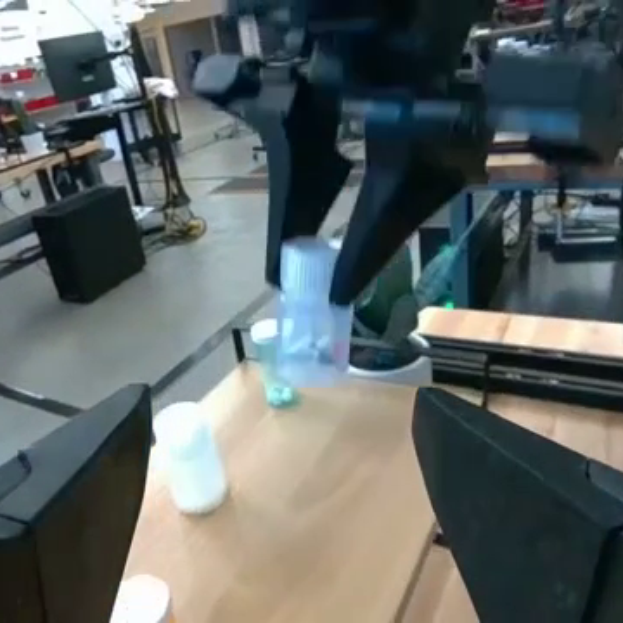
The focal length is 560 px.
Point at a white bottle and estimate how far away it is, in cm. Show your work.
Pixel: (187, 450)
Edges: (172, 406), (208, 513)
Span in the image = √((208 - 172)² + (513 - 406)²) = 113 px
Real span ≈ 6.6 cm
Distance = focal length · real span / span in the image = 560 · 6.6 / 113 = 32.7 cm
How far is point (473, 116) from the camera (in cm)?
21.6
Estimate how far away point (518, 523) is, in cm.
7.5
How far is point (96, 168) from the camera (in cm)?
388.7
